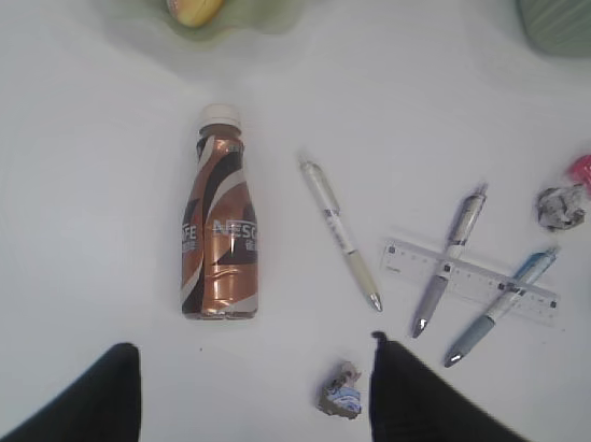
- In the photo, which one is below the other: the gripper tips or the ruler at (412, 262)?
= the gripper tips
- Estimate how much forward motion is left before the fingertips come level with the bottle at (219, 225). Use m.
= 0.25
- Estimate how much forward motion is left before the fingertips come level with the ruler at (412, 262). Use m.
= 0.31
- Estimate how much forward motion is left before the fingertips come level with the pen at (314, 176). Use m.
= 0.33
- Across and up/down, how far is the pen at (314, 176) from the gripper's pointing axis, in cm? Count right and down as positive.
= +5, +4
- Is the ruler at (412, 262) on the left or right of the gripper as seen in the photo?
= right
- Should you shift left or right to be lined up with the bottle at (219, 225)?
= left
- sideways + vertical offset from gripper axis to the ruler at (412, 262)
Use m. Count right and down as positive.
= +0.14, +0.11
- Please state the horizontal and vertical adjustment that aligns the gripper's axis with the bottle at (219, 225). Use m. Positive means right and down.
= -0.02, +0.05
